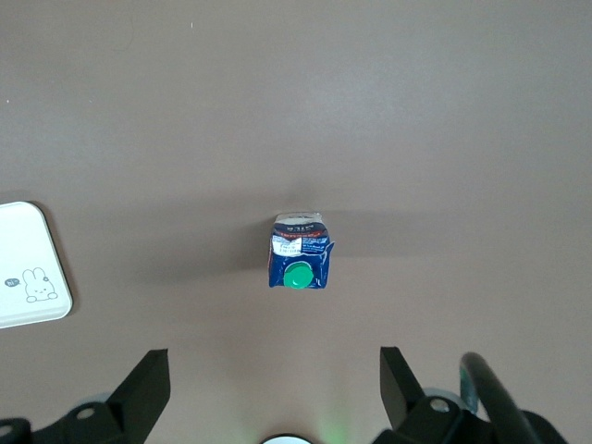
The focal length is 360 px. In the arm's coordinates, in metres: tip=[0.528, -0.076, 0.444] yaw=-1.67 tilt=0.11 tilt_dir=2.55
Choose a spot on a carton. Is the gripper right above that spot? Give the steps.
Carton: at (300, 252)
Spot straight below the gripper: (302, 203)
Offset right in the image ≈ 0.002 m
Offset up in the image ≈ -0.026 m
Image right, in the arm's axes = (cos(yaw), sin(yaw)) = (cos(-1.67), sin(-1.67)) = (-0.099, -0.995)
Image up, in the arm's axes = (-sin(yaw), cos(yaw)) = (0.995, -0.099)
Move = offset right × image right + offset up × image up = 0.002 × (-0.099, -0.995) + (-0.026) × (0.995, -0.099) = (-0.026, 0.001) m
Goal = tip + move = (0.528, -0.076) + (-0.026, 0.001) = (0.502, -0.075) m
Distance to move = √((-0.026)² + 0.001²) = 0.026 m
Lined up (within 0.02 m)? 0.026 ≥ 0.02, so no
